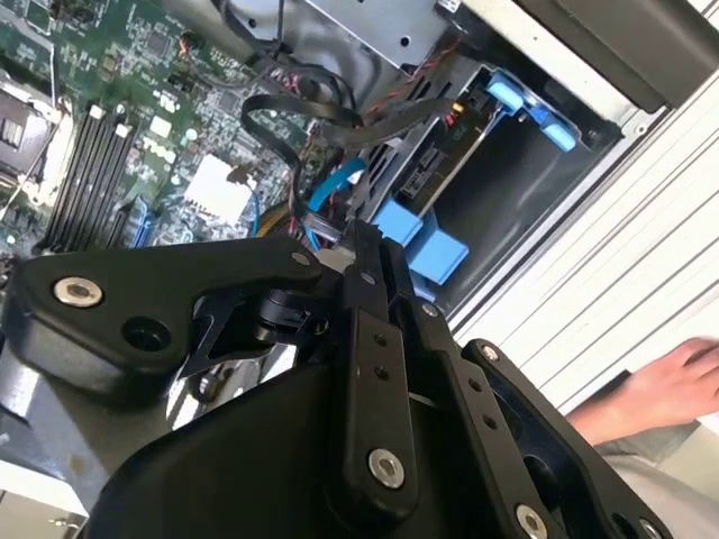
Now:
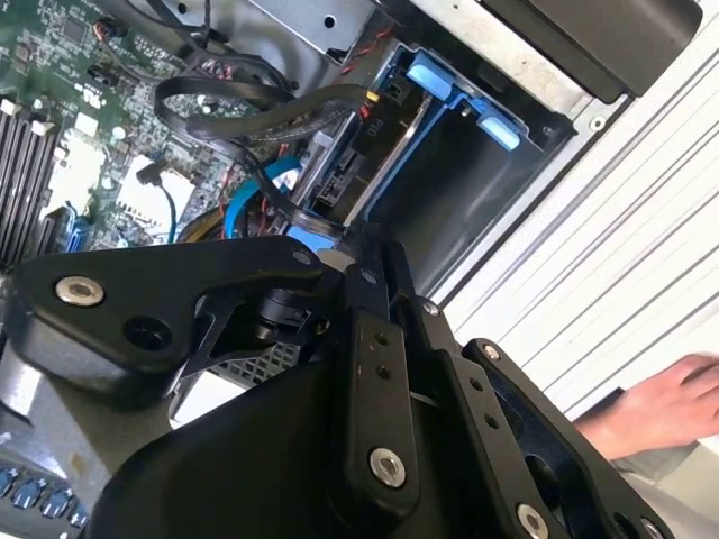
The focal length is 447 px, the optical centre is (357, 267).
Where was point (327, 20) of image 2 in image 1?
[403, 40]
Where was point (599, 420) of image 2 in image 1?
[607, 401]
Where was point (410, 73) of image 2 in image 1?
[491, 89]
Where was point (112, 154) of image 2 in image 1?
[182, 153]
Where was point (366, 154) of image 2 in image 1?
[449, 154]
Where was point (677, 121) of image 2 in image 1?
[688, 124]
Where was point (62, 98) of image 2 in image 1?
[140, 103]
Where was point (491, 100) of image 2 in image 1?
[551, 109]
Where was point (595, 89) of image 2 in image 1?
[641, 102]
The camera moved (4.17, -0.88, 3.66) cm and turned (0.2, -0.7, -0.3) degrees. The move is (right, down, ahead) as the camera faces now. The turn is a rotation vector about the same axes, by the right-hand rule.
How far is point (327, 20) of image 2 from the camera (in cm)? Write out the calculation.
Same point in image 1: (403, 40)
Lens distortion: small
Without the rotation = (403, 40) rotated by (-0.2, 0.7, 0.3) degrees = (410, 42)
Parallax in x = 410 - 327 = 83 px
Pixels from centre = 410 - 357 = 53 px
Depth = (focal length * move right - pixels from centre * move ahead) / parallax = (447 * 4.17 - 53 * 3.66) / 83 = (1863.99 - 193.98) / 83 = 1670.01 / 83 = 20.1 cm
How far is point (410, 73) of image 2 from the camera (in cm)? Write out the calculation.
Same point in image 1: (491, 89)
Lens distortion: small
Without the rotation = (491, 89) rotated by (-0.2, 0.7, 0.3) degrees = (498, 91)
Parallax in x = 498 - 410 = 88 px
Pixels from centre = 498 - 357 = 141 px
Depth = (focal length * move right - pixels from centre * move ahead) / parallax = (447 * 4.17 - 141 * 3.66) / 88 = (1863.99 - 516.06) / 88 = 1347.93 / 88 = 15.3 cm
